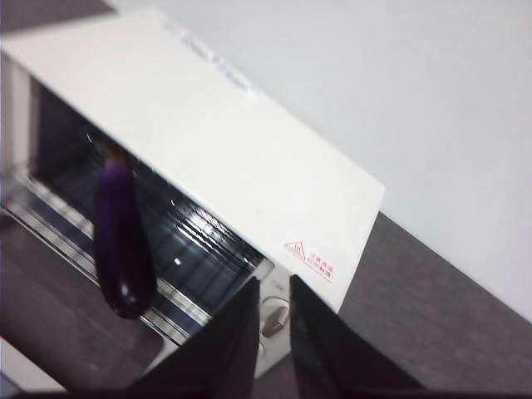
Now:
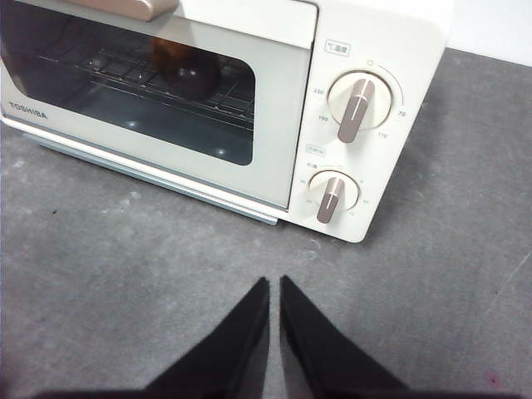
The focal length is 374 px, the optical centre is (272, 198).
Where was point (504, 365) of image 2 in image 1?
out of view
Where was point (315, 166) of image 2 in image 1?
hidden
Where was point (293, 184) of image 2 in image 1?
hidden
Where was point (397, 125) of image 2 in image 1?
hidden
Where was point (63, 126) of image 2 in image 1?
[54, 209]
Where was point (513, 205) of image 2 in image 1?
hidden
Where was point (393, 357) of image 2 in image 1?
out of view
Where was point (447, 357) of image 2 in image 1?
out of view
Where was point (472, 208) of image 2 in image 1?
hidden
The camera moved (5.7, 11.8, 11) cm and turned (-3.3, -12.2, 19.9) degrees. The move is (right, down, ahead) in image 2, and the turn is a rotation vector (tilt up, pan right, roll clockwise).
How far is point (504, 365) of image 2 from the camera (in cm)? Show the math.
Same point in image 1: out of view, so can't triangulate
Depth by eye ≈ 27.2 cm
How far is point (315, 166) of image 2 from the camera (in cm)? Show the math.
Same point in image 1: hidden, so can't triangulate
Depth by eye ≈ 25.9 cm
